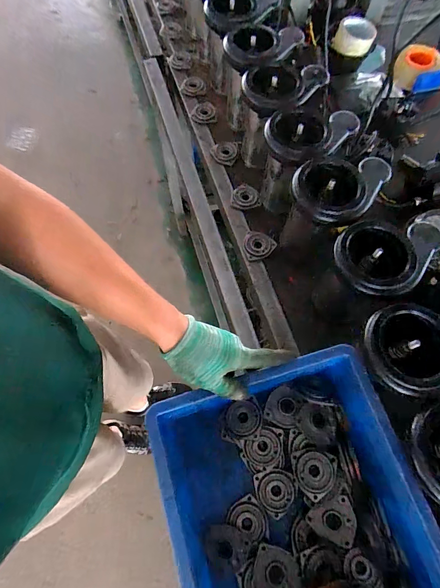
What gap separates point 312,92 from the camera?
60.2 cm

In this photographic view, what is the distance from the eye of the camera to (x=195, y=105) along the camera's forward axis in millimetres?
840

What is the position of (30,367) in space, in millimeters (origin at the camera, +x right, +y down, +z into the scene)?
(-168, 65, 285)

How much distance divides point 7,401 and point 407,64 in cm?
111.0

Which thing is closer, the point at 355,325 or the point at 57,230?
the point at 57,230

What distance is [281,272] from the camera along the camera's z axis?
68.9 cm

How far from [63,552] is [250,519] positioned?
1.065m

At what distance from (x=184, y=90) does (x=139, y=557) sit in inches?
59.11

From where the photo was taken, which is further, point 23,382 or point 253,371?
point 253,371

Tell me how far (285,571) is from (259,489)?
0.103 m

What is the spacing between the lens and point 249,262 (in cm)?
66.2

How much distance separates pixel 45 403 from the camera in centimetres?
30.2

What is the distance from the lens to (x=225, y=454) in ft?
1.686

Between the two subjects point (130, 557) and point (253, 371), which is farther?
point (130, 557)

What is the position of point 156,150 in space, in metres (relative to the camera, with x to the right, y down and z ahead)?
(-0.361, -0.820, 1.833)

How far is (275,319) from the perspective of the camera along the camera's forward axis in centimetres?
63.0

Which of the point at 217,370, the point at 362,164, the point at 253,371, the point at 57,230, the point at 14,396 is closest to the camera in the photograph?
the point at 14,396

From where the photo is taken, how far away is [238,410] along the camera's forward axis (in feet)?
1.695

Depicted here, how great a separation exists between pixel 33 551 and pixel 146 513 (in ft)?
1.419

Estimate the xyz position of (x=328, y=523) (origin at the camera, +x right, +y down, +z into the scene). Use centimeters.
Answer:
(15.5, 32.7, 45.8)

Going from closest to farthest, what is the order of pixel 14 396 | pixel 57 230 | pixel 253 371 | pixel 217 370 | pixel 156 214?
pixel 14 396 → pixel 57 230 → pixel 217 370 → pixel 253 371 → pixel 156 214

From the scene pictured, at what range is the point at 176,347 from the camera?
377 mm

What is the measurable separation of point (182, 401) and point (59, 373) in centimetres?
15.9
